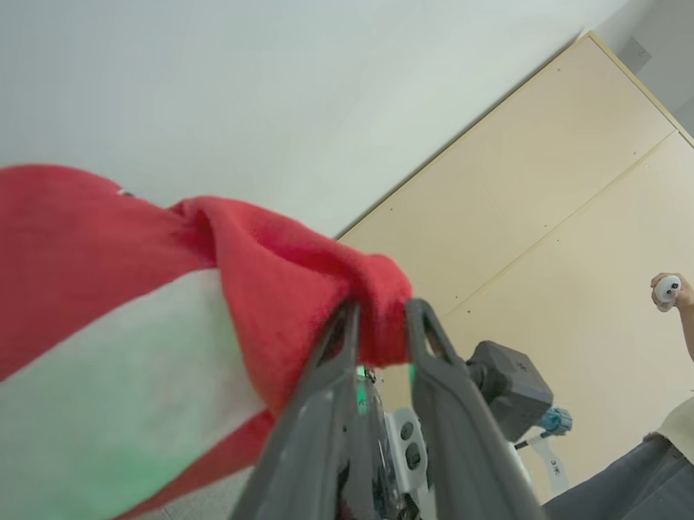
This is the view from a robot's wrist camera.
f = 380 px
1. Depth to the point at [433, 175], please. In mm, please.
1574
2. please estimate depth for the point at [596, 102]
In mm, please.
1468
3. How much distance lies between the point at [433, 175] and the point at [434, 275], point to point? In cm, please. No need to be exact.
42
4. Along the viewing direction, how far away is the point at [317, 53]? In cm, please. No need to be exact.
77
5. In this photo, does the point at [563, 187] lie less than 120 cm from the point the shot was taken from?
no
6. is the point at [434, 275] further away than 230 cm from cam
no
